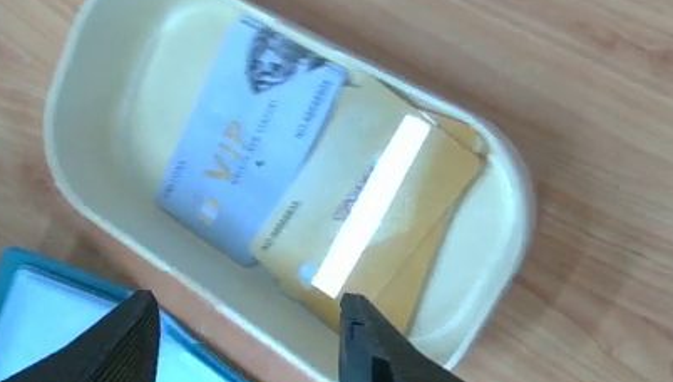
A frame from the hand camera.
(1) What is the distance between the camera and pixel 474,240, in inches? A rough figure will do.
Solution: Around 10 in.
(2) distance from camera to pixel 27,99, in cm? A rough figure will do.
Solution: Around 35 cm.
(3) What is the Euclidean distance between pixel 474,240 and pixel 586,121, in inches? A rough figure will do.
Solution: Around 2 in.
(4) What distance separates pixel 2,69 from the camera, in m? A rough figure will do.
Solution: Around 0.35 m.
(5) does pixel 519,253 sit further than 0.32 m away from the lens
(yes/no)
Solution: No.
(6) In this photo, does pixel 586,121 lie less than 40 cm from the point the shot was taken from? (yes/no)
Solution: Yes.
